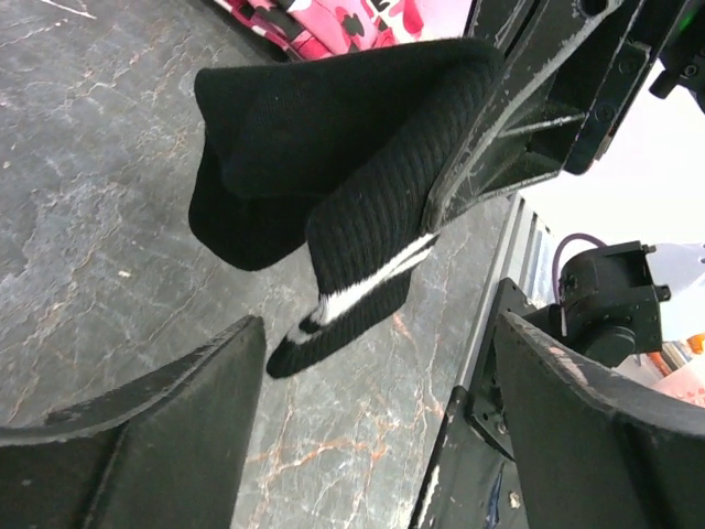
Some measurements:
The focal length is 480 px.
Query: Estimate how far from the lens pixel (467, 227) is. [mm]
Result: about 525 millimeters
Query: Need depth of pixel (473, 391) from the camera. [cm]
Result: about 38.8 centimeters
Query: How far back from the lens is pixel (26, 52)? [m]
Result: about 0.280 meters
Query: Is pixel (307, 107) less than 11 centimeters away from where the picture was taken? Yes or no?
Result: no
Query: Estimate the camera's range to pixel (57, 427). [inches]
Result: about 2.8 inches
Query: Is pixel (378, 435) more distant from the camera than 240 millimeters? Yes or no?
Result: yes
